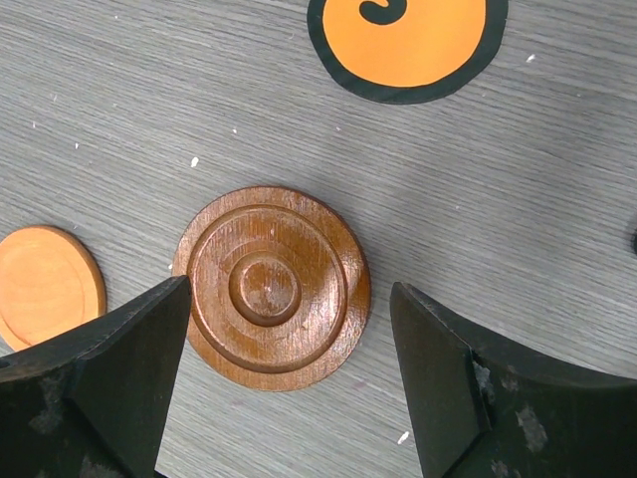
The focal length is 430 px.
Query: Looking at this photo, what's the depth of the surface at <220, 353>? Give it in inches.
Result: 9.2 in, roughly.
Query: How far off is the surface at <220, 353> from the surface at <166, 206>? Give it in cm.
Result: Looks like 8.9 cm.
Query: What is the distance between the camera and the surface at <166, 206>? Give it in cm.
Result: 24.3 cm from the camera.
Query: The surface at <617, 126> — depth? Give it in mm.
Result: It's about 193 mm away.
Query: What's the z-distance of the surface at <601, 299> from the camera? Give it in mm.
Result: I'd say 200 mm.
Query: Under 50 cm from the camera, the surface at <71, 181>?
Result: Yep.
